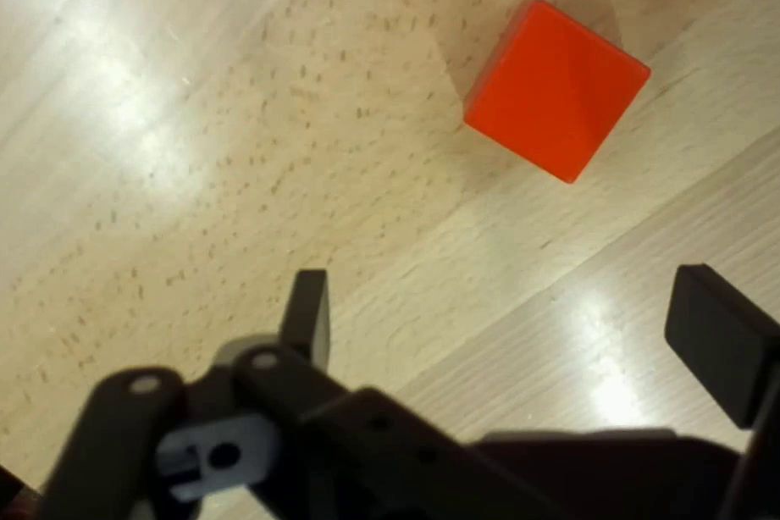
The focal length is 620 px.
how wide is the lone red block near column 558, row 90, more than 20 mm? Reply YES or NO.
YES
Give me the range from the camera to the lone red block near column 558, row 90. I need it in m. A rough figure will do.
0.17 m
